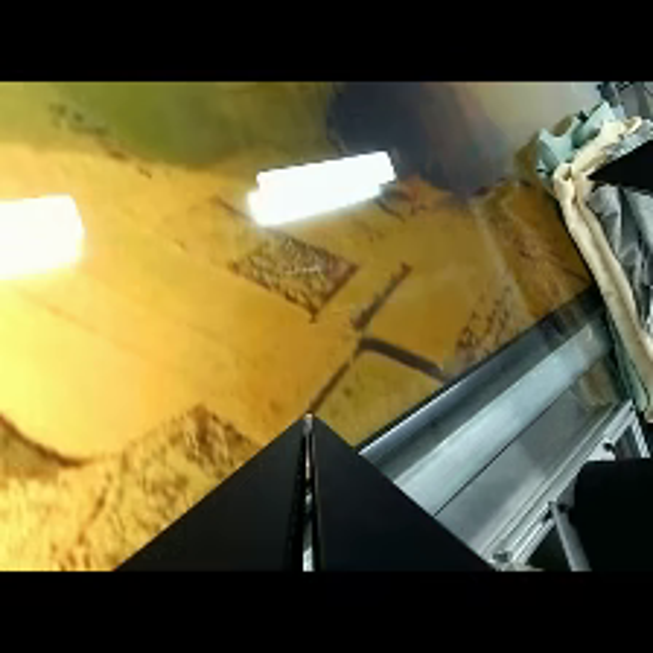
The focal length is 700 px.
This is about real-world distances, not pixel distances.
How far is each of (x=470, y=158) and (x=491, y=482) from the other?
30.0 centimetres

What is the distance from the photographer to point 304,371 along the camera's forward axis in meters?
0.446

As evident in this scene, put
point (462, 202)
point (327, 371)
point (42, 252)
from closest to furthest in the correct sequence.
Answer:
point (42, 252), point (327, 371), point (462, 202)

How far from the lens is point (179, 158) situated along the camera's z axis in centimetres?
40.5

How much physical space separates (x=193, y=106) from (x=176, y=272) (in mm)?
109

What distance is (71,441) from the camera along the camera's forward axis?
0.326m

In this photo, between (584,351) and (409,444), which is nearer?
(409,444)

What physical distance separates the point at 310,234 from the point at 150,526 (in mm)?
222

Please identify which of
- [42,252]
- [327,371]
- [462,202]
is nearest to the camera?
[42,252]

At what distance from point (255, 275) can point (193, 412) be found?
9.9 centimetres

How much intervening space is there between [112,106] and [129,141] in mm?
20

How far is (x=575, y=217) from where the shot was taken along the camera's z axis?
0.727 meters

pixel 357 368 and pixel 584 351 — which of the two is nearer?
pixel 357 368

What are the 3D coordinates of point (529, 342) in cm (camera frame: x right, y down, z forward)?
(21.6, 0.5, 67.4)

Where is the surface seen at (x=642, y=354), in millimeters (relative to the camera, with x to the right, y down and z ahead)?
(377, 18, 780)

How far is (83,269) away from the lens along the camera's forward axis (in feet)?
1.139

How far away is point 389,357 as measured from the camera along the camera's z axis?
513 millimetres

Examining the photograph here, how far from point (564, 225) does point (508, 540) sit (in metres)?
0.396

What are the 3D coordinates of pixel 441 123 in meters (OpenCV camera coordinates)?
(0.124, -0.193, 0.632)

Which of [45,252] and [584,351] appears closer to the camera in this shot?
[45,252]

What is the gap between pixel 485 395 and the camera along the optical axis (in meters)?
0.598

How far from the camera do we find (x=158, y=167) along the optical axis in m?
0.393

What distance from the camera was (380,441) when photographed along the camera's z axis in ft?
1.602
